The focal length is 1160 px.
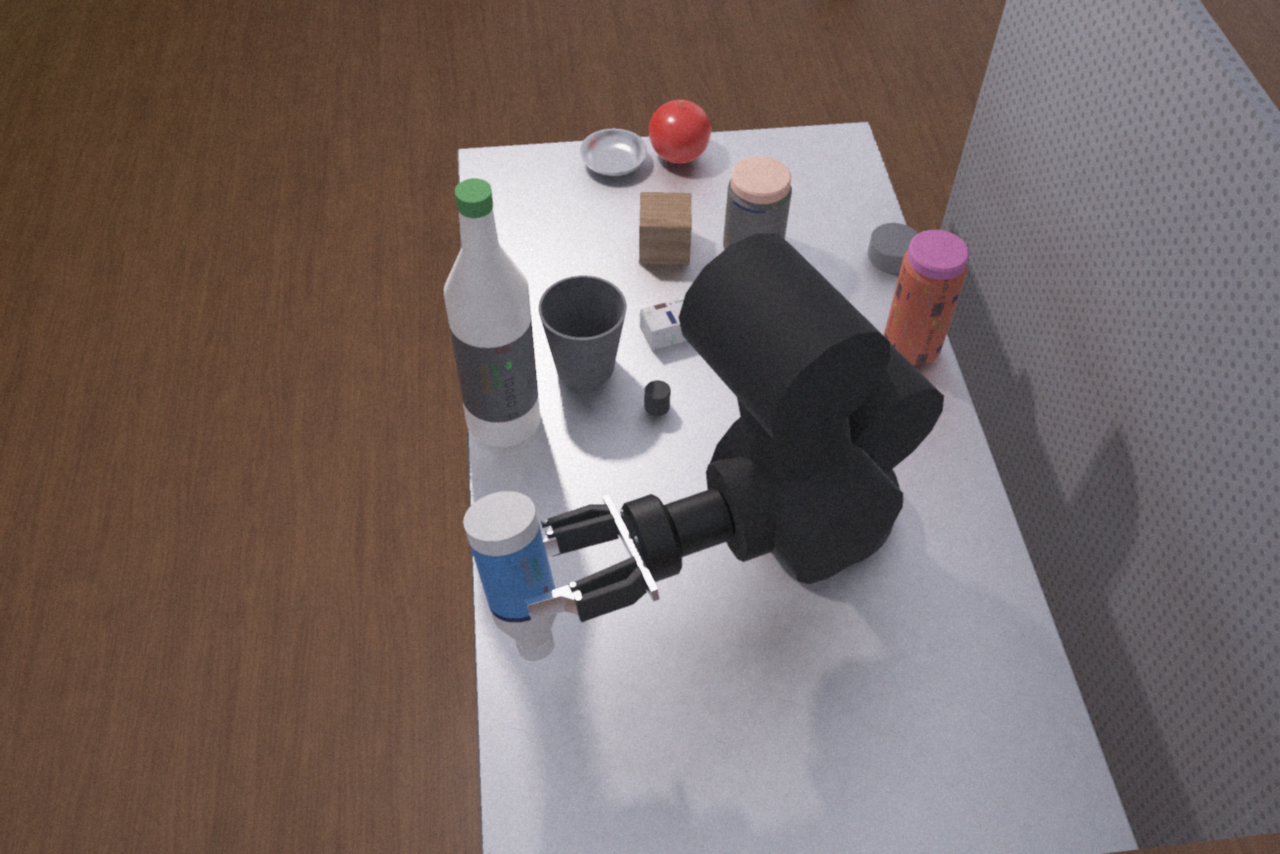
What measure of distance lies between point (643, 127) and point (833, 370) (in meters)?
2.219

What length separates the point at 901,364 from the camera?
0.945 m

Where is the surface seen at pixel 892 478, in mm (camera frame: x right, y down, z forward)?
(240, 49, 1105)

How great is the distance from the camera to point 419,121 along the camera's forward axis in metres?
2.921

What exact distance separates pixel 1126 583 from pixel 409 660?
4.072 ft

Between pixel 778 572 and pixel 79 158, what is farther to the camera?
pixel 79 158

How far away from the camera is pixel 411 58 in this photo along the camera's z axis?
3.080 m

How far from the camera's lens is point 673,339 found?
1.244 meters

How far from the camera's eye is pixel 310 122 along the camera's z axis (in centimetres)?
291.4

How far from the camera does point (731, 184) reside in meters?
1.263

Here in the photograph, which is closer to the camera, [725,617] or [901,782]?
[901,782]

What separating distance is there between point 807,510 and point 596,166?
683 mm

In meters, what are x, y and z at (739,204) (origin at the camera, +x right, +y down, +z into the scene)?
(0.107, -0.240, 1.257)

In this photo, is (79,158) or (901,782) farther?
(79,158)

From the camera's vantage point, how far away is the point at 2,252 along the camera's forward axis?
2.622 metres

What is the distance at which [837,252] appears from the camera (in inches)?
52.77

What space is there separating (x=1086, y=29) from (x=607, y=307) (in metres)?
0.568

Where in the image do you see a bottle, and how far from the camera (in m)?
(491, 327), 1.026 m
